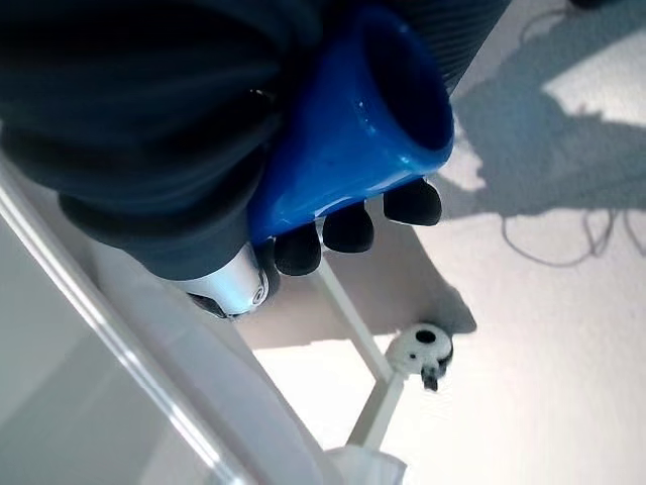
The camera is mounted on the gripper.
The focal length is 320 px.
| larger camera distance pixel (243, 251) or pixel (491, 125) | pixel (491, 125) |
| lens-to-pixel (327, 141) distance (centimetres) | 7 |
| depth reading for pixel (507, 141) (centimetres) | 47 |
